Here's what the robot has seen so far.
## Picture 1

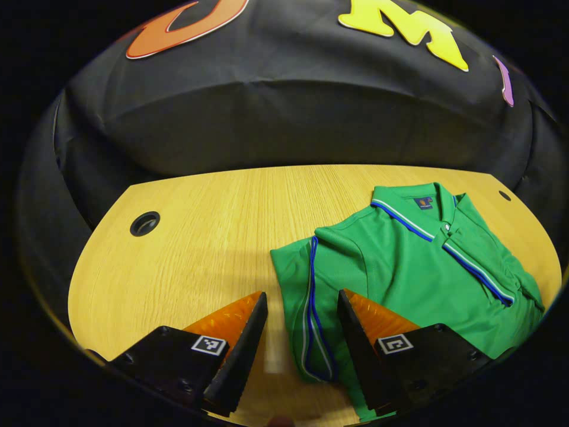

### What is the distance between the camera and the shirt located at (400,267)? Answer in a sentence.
The shirt located at (400,267) sits 0.157 m from the camera.

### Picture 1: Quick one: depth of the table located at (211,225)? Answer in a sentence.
The table located at (211,225) lies at roughly 0.212 m from the camera.

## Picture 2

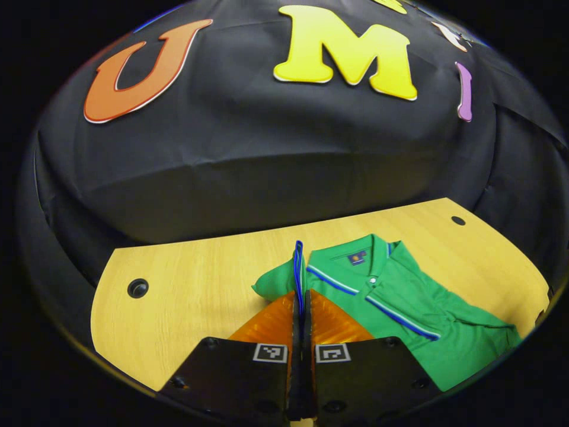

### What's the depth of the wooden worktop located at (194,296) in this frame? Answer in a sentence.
The z-distance from the camera to the wooden worktop located at (194,296) is 0.250 m.

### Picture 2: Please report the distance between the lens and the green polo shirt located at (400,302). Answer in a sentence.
The distance from the camera to the green polo shirt located at (400,302) is 0.200 m.

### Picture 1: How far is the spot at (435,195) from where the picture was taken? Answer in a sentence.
Along the camera's viewing axis, the spot at (435,195) is 0.240 m out.

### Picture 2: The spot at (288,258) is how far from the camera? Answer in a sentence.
Along the camera's viewing axis, the spot at (288,258) is 0.326 m out.

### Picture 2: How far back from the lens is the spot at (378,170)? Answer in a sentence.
The distance between the lens and the spot at (378,170) is 0.390 m.

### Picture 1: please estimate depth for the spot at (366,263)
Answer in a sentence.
From the lens, the spot at (366,263) is about 0.166 m away.

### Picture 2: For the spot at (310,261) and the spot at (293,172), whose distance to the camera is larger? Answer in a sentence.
Between the spot at (310,261) and the spot at (293,172), the greater distance from the camera belongs to the spot at (293,172).

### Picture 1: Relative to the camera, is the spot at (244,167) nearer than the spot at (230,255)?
No.

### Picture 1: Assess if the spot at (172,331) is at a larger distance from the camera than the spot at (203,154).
No.

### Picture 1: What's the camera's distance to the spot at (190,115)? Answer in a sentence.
The spot at (190,115) appears at a camera distance of 0.250 m.

